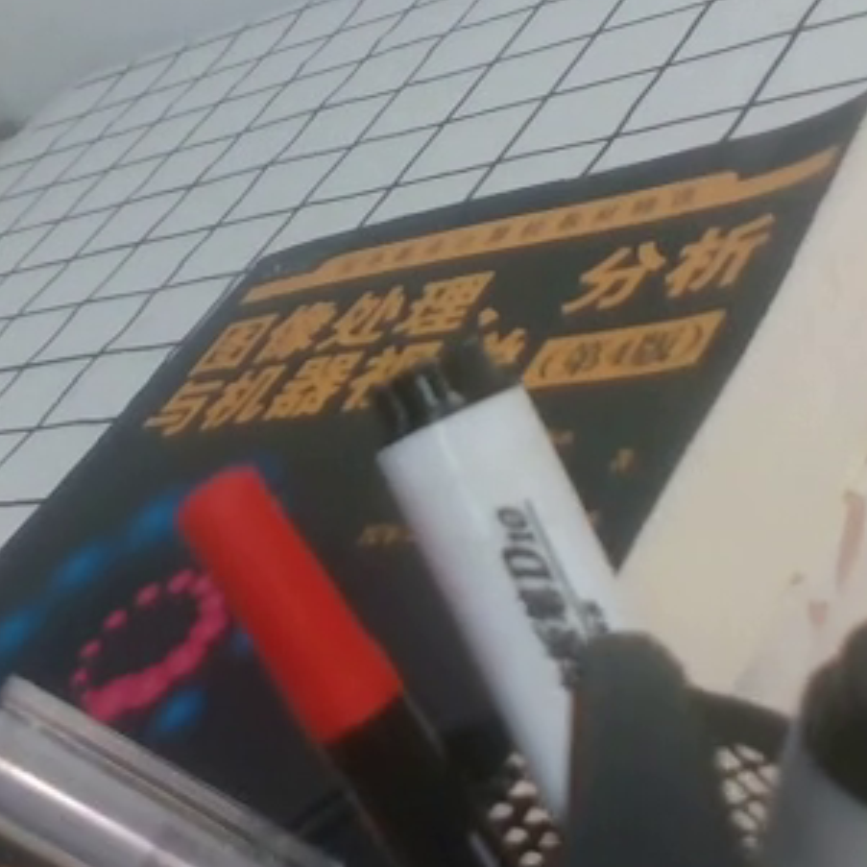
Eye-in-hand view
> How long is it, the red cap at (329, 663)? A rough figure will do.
3 cm
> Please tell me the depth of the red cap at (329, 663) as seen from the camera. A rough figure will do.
16 cm
